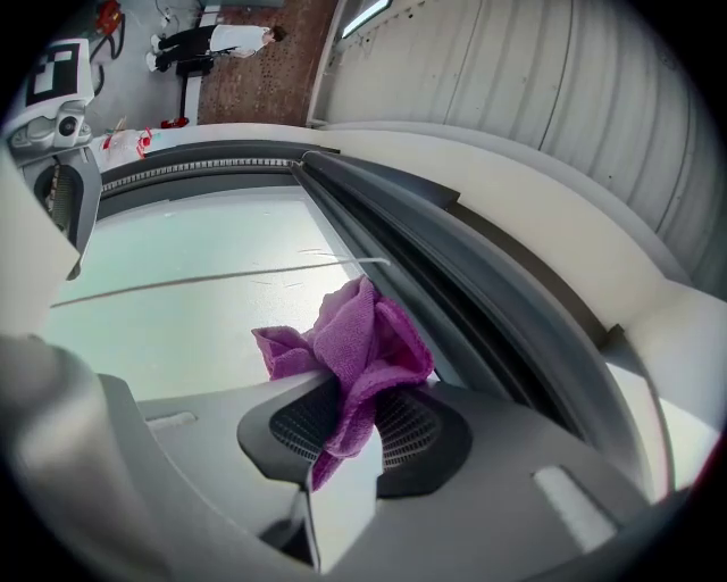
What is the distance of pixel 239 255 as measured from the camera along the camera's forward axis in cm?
20.4

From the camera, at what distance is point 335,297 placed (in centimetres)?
11.7

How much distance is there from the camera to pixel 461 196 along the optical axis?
0.682m

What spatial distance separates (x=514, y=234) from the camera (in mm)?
519

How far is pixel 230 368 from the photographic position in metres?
0.109

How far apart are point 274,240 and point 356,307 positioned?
21.1 centimetres

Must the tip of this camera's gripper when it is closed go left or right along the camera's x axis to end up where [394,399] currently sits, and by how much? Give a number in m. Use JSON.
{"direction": "right", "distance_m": 0.025}

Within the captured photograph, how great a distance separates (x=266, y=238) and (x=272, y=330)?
18.6 centimetres

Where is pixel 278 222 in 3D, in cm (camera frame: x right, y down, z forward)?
(-14.7, -11.4, 29.0)

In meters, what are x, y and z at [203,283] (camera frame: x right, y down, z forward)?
(-0.176, -0.001, 0.157)

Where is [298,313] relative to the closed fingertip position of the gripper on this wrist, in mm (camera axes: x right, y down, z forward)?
(-53, -24, 58)

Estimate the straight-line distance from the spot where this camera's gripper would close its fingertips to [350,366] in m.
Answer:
0.023

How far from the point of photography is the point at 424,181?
578 mm

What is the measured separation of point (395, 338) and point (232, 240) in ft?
0.880

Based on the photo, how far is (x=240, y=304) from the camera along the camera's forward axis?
153mm

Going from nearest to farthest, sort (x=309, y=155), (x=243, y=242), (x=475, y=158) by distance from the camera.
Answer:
(x=243, y=242) < (x=309, y=155) < (x=475, y=158)

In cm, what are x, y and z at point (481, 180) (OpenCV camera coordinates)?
(52.6, -44.8, 58.2)

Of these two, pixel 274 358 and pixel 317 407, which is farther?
pixel 274 358

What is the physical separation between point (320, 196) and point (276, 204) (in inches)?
7.83

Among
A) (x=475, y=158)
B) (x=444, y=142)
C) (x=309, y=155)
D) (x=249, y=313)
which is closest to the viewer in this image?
(x=249, y=313)

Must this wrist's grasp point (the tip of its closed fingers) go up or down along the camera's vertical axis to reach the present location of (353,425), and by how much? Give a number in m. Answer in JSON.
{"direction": "down", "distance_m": 0.032}

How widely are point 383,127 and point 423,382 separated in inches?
68.75

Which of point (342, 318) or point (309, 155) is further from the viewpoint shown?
point (309, 155)

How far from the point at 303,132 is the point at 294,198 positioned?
2.598 meters

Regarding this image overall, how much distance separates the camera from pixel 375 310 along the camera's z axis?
0.097 metres

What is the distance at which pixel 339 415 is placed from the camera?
0.288ft
